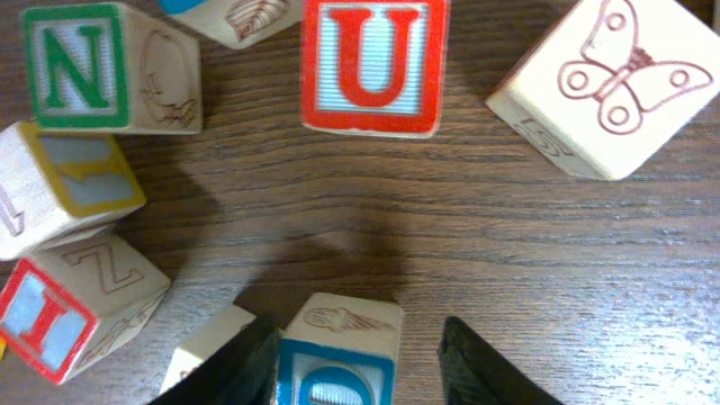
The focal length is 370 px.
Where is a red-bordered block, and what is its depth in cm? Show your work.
Location: (374, 39)
Opposite edges: (303, 62), (442, 69)
Apparent size = √((442 − 303)² + (69 − 62)²) = 139 px
Real size ≈ 3.0 cm
Distance from the camera = focal length × real size / apparent size = 370 × 3.0 / 139 = 8.0 cm
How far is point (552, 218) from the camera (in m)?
0.106
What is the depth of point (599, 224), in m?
0.104
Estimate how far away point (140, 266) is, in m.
0.126
